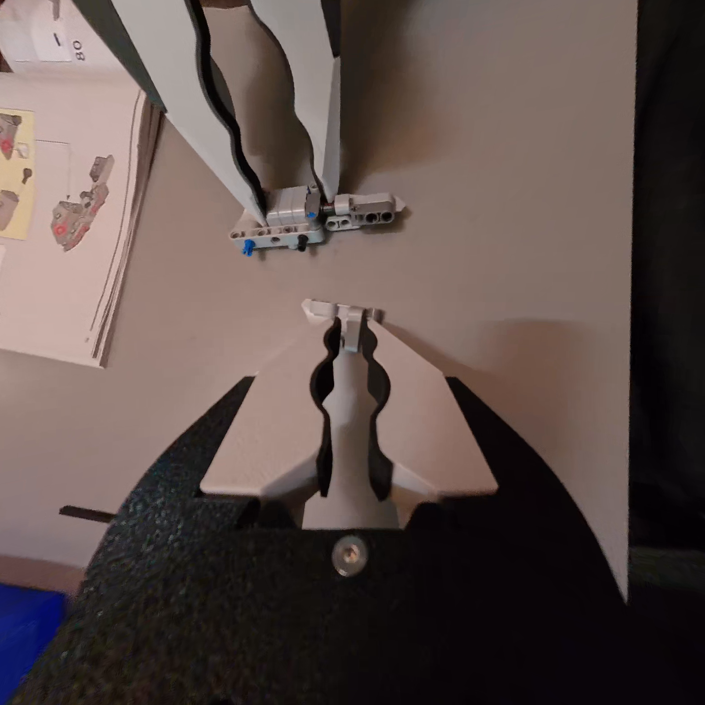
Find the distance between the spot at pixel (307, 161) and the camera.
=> 182 millimetres
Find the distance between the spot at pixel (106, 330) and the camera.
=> 190 millimetres
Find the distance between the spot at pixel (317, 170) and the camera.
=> 148 millimetres
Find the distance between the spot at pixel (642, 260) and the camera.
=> 152 millimetres
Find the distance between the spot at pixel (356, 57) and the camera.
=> 183 millimetres
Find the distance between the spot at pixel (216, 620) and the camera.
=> 43 millimetres
